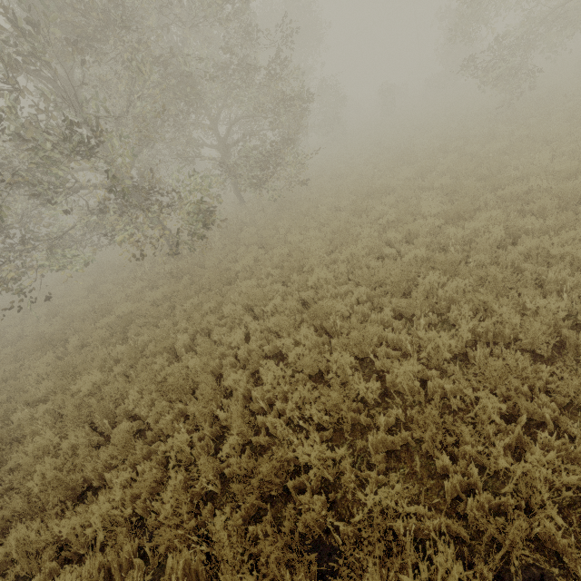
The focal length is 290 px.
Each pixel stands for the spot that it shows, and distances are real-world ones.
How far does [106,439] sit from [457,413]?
22.0ft

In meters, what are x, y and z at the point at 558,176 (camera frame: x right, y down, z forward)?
(7.16, -3.04, 7.75)

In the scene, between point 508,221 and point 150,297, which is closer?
point 508,221

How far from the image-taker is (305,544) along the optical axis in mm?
3473

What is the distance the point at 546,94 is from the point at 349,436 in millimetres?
19365

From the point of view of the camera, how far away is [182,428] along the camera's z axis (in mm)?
5051

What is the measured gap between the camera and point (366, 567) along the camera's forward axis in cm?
304

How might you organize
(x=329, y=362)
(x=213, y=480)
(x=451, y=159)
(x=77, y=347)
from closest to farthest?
(x=213, y=480), (x=329, y=362), (x=77, y=347), (x=451, y=159)

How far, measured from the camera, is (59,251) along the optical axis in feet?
33.7

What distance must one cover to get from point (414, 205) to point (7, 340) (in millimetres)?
18078

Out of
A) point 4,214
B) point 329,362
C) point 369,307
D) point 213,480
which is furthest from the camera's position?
point 4,214

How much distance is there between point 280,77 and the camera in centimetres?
1126

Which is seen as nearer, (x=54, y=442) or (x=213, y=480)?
(x=213, y=480)

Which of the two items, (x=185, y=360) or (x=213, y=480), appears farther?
(x=185, y=360)

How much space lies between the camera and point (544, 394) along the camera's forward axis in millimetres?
3576

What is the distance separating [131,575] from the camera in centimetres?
367

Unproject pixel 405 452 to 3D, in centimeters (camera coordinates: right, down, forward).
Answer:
(154, 217, 390)

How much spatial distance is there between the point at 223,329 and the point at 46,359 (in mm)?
6939

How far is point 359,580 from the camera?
2.82 metres

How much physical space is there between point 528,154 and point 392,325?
861 centimetres

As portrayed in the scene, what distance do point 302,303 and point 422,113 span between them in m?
23.8

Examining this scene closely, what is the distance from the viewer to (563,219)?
19.3 feet

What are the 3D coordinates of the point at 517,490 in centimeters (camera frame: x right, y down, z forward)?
(250, 220, 319)
